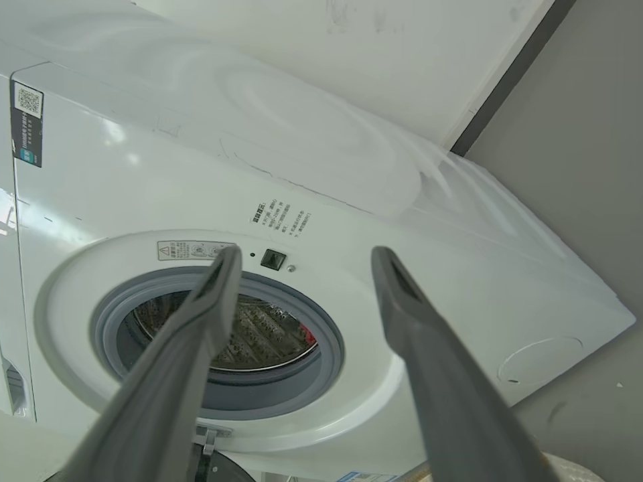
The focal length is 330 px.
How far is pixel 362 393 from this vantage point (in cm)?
52.3

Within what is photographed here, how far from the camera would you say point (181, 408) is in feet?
0.208

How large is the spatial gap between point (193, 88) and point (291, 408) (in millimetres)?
493

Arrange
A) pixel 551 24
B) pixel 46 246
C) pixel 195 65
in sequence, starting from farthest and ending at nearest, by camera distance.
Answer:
pixel 551 24
pixel 195 65
pixel 46 246

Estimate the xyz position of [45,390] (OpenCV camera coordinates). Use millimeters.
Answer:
(-421, 229, 464)

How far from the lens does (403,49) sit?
0.762 m

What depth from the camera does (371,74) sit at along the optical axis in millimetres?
792

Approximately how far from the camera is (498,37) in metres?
0.749

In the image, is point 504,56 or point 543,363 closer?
point 543,363

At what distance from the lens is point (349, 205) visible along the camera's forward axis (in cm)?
30.0

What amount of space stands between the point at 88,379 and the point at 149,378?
0.557m

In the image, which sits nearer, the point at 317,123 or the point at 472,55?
the point at 317,123

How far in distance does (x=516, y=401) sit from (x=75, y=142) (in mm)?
668

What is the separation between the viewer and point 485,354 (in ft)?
1.457

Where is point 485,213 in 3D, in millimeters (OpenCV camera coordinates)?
(241, -41, 496)

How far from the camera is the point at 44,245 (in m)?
0.306

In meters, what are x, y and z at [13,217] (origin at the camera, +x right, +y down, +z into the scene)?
(-0.292, -0.022, 0.287)

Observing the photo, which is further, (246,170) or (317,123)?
(317,123)

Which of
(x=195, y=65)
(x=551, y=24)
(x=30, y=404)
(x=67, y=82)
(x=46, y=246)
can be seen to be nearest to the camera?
(x=67, y=82)

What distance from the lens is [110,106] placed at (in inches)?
9.59

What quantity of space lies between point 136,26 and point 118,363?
0.483 m

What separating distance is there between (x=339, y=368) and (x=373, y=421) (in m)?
0.136
